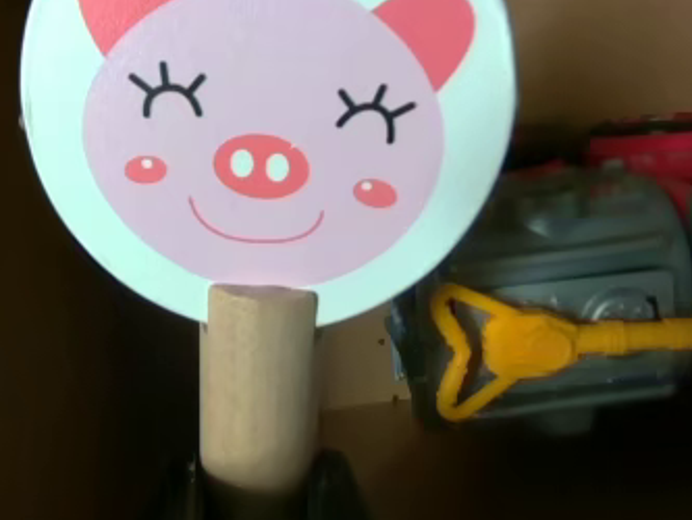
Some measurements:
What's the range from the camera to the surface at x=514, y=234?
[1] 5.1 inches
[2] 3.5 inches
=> [1] 5.1 inches
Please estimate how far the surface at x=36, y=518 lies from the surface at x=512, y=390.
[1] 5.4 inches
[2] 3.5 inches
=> [2] 3.5 inches
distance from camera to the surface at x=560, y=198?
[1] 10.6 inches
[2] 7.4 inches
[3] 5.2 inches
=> [3] 5.2 inches
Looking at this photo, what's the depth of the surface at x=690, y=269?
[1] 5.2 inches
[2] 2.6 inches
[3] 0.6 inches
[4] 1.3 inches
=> [1] 5.2 inches
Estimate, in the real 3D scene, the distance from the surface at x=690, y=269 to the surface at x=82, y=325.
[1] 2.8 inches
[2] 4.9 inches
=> [2] 4.9 inches
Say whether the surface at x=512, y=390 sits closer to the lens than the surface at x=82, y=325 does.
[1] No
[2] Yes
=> [2] Yes
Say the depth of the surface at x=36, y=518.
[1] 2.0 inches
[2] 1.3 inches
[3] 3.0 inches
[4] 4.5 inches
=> [4] 4.5 inches
